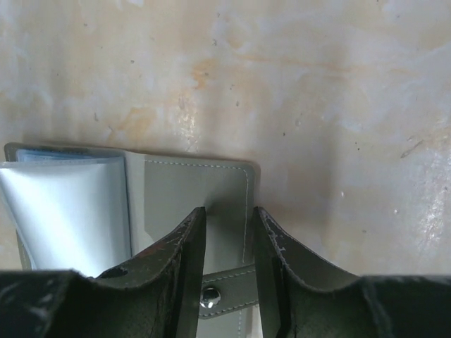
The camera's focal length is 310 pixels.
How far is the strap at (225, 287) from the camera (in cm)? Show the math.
Physical size ≈ 2.2 cm
Edge pixels: (222, 271), (231, 311)
Apparent size = √((231 - 222)² + (311 - 271)²) = 41 px
Depth = focal length × physical size / apparent size = 310 × 2.2 / 41 = 16.6 cm
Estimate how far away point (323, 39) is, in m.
0.13
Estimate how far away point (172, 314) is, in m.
0.07
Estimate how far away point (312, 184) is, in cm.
13.9
